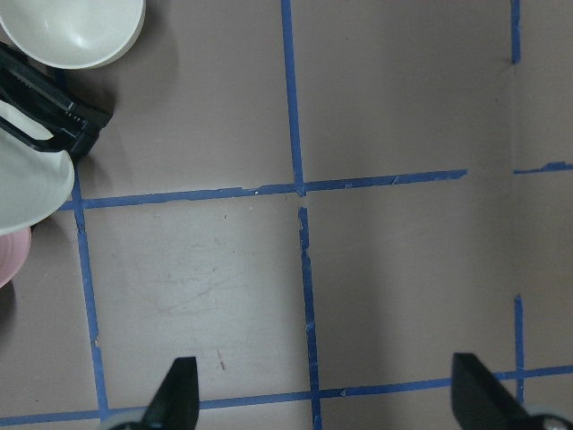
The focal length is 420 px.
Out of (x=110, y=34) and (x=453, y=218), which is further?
(x=453, y=218)

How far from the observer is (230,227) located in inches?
18.04

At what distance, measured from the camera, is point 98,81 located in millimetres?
437

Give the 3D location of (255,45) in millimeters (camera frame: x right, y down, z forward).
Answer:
(-35, -181, 439)

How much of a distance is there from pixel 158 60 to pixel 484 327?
0.47m

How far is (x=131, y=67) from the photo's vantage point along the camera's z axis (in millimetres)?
437

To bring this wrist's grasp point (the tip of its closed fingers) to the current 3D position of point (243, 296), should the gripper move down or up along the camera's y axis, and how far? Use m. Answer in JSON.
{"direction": "down", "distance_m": 0.033}

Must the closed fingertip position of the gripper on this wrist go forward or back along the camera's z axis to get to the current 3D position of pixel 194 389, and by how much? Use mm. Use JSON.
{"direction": "back", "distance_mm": 18}

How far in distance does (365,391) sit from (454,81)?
0.36 metres

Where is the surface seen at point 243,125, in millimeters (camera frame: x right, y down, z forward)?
(-48, -98, 447)

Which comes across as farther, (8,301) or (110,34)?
(8,301)

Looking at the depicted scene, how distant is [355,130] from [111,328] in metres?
0.35

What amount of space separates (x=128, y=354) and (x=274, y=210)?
232 mm

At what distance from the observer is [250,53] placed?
440 millimetres

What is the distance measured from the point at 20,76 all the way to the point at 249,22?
0.23m

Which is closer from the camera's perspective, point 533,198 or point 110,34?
point 110,34

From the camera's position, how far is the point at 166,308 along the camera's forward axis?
1.526 feet

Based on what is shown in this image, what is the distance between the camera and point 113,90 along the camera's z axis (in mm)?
439

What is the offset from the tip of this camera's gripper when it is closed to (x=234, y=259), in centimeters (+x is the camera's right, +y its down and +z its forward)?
(-7.3, -1.0, 30.2)

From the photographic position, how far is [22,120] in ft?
1.39

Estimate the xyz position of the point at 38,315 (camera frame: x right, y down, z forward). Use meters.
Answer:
(-0.278, 0.110, 0.460)

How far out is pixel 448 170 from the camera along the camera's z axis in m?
0.46

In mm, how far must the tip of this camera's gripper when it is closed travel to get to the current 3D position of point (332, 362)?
339

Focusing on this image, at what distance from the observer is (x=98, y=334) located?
1.526ft

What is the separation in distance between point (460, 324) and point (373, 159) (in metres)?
0.22
